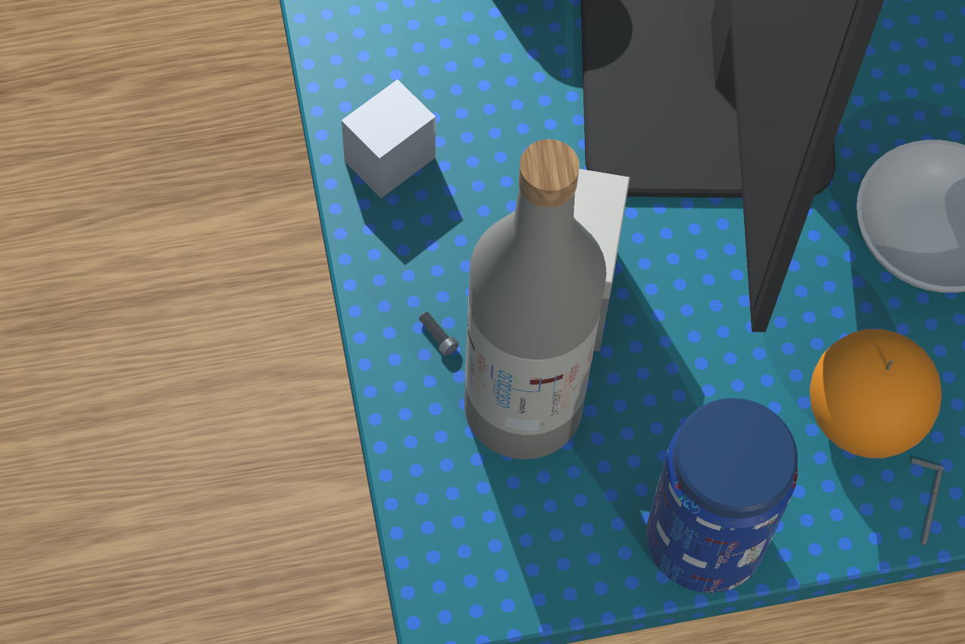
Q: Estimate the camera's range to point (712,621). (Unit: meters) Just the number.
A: 2.05
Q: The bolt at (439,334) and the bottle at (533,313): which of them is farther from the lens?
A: bolt
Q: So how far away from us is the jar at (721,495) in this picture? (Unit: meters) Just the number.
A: 1.08
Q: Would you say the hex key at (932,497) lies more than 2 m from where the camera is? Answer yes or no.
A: no
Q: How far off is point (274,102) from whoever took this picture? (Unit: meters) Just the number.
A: 2.32
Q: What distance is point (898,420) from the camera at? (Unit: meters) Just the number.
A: 1.19
